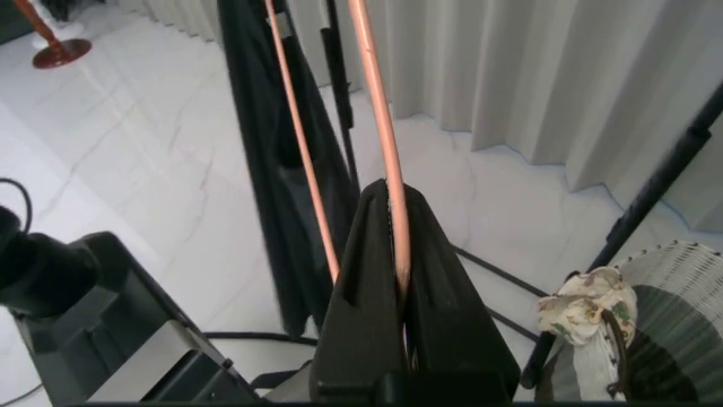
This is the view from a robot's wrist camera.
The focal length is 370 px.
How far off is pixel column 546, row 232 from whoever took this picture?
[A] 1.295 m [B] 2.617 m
[A] 1.295 m

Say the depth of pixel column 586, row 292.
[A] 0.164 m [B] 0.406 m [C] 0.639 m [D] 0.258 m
[C] 0.639 m

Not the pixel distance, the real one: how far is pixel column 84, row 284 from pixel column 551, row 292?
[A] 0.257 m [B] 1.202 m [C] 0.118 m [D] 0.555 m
[B] 1.202 m

